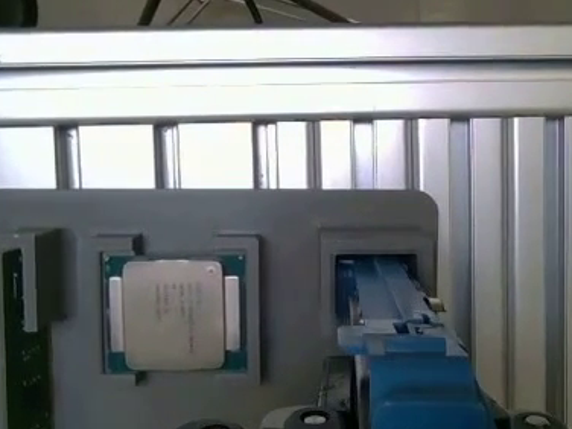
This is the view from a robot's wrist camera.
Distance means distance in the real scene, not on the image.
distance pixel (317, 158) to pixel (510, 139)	0.082 m
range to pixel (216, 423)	0.117 m
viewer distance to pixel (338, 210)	0.238 m
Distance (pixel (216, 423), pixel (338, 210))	0.133 m
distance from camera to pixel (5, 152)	0.252 m
